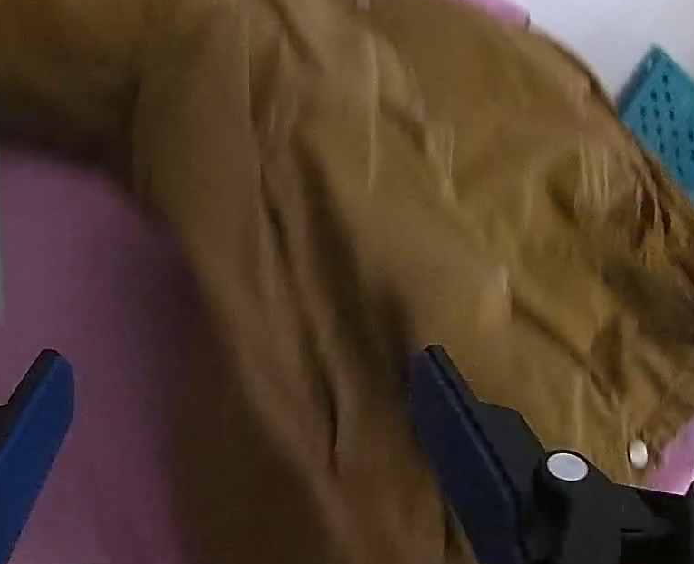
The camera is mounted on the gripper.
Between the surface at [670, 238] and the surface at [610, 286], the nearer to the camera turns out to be the surface at [610, 286].
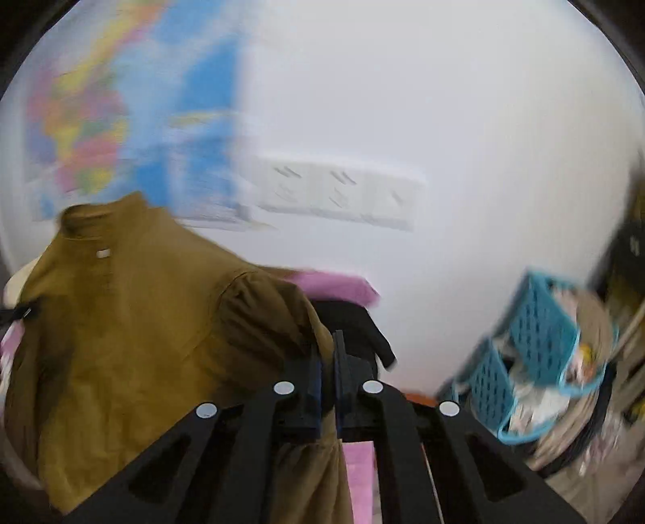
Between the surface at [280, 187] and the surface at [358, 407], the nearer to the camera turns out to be the surface at [358, 407].
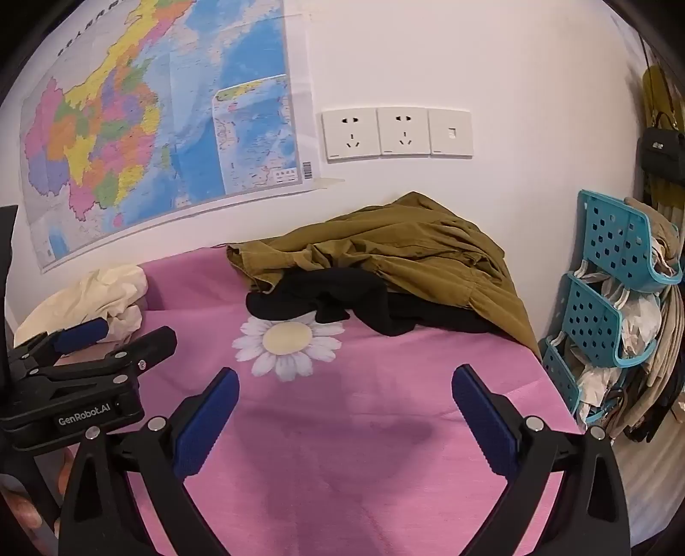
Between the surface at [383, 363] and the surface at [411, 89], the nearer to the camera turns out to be the surface at [383, 363].
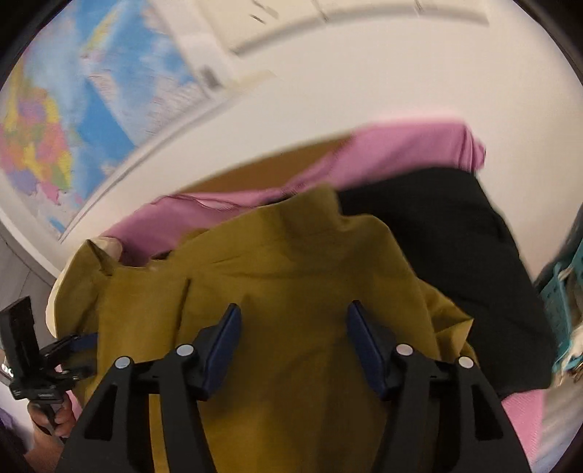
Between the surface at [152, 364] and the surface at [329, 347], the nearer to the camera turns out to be the surface at [152, 364].
